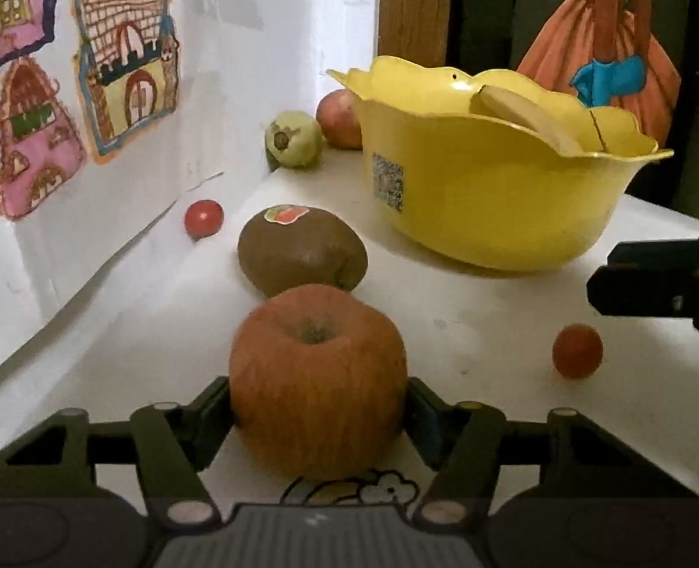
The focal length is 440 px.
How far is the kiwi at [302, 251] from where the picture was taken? 0.19 m
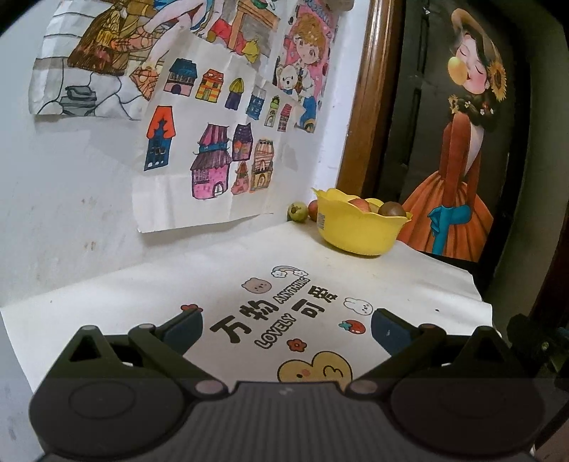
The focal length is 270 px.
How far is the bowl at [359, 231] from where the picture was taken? 0.48 m
